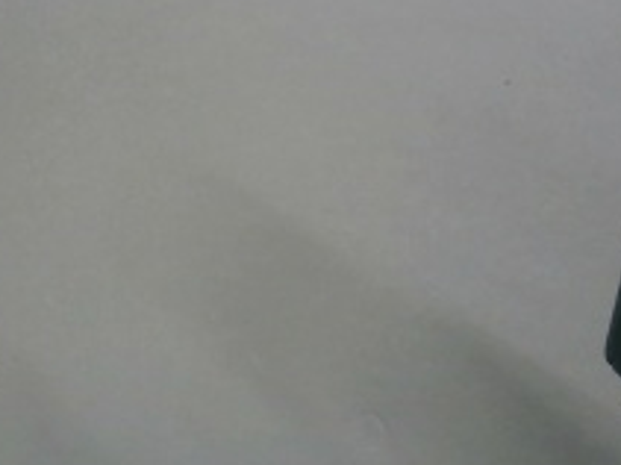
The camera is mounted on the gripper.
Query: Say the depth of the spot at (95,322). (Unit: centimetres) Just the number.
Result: 16.6
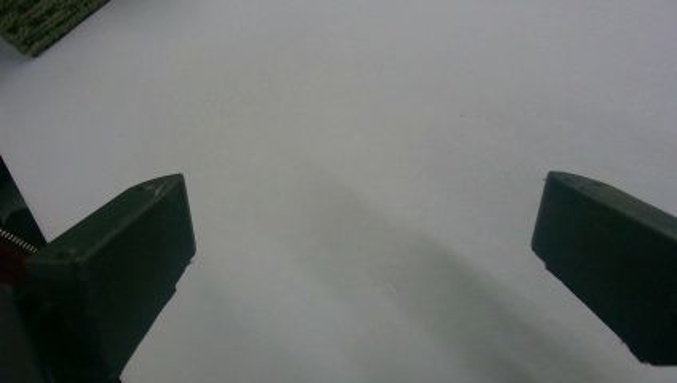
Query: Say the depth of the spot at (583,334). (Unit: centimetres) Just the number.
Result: 11.6
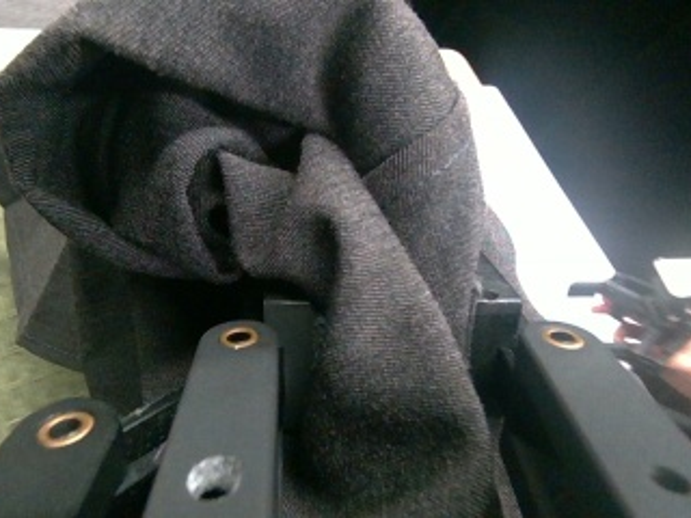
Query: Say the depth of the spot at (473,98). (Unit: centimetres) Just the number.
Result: 79.0
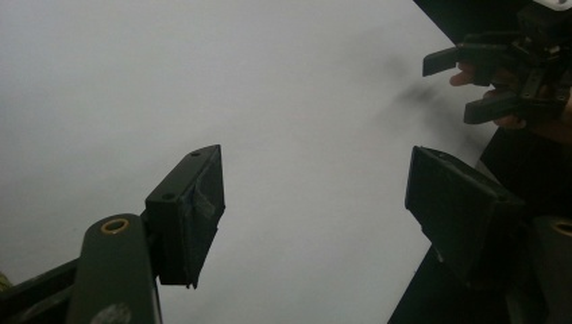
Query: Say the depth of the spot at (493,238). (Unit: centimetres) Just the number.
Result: 6.9
